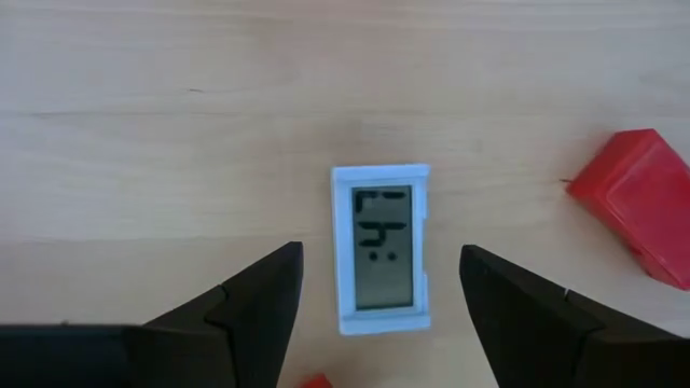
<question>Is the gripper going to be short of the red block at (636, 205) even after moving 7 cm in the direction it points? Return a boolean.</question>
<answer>False</answer>
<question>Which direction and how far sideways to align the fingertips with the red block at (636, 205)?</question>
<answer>About 10.5 cm to the right.</answer>
